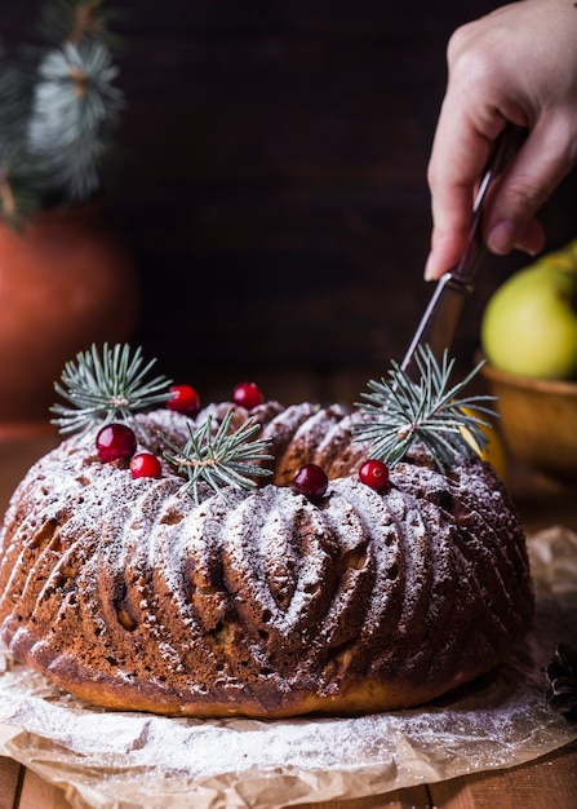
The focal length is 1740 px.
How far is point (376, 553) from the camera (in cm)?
70.0
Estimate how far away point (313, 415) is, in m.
0.80
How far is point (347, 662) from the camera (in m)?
0.69
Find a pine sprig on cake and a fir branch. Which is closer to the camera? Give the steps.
Pine sprig on cake: pixel (422, 412), depth: about 75.3 cm
Fir branch: pixel (74, 118), depth: about 106.9 cm
Comparison: 75.3 < 106.9
Answer: pine sprig on cake
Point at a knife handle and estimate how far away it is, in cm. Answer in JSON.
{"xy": [489, 176], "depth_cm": 83.7}
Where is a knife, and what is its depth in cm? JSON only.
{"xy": [467, 265], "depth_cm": 83.8}
